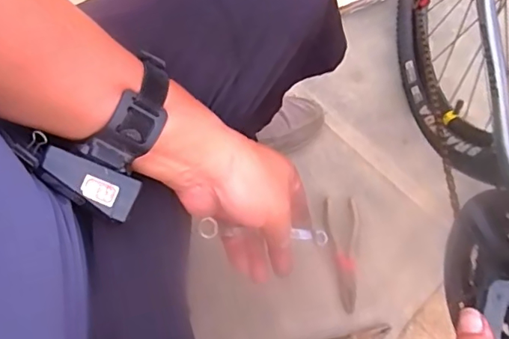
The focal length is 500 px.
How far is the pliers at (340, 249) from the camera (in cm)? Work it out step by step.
Edge pixels: (335, 199), (353, 313)
Physical size parallel to the image plane ≈ 17.6 cm
Apparent size = sqrt((353 - 335)^2 + (313 - 199)^2) = 115 px
Distance from the camera = focal length * physical size / apparent size = 500 * 17.6 / 115 = 76.5 cm
